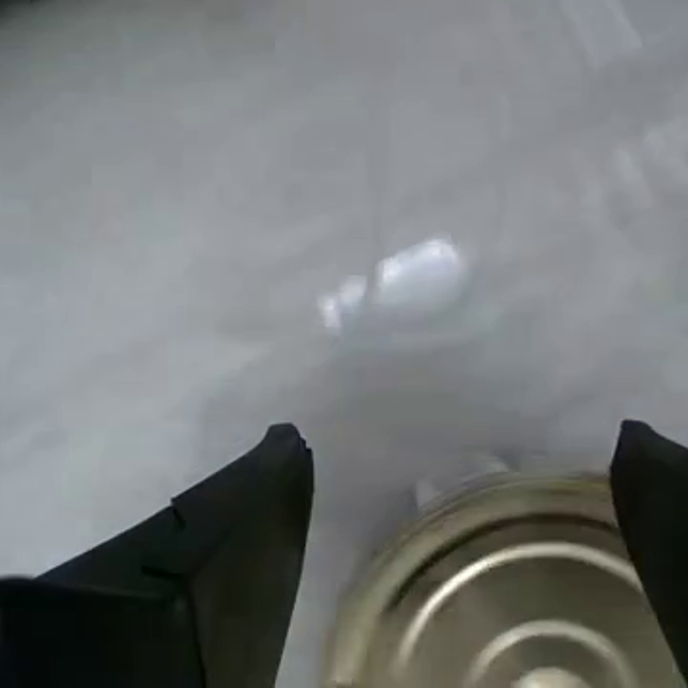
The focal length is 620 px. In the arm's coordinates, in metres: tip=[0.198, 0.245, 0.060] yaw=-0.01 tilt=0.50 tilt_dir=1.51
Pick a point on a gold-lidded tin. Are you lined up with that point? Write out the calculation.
Gold-lidded tin: at (497, 602)
Going straight down, the gripper lands at: (443, 455)
Gap right in the picture: about 0.008 m
Gap up in the picture: about -0.028 m
Picture right, in the arm's axes = (cos(yaw), sin(yaw)) = (cos(-0.01), sin(-0.01)) = (1.000, -0.010)
Picture up, in the arm's axes = (-sin(yaw), cos(yaw)) = (0.010, 1.000)
Move = gap right * picture right + gap up * picture up = 0.008 * (1.000, -0.010) + (-0.028) * (0.010, 1.000) = (0.008, -0.028) m
Target = tip + move = (0.198, 0.245) + (0.008, -0.028) = (0.206, 0.217) m
Length of the move = sqrt(0.008^2 + (-0.028)^2) = 0.029 m
Lined up (within 0.02 m)? 0.029 >= 0.02, so no
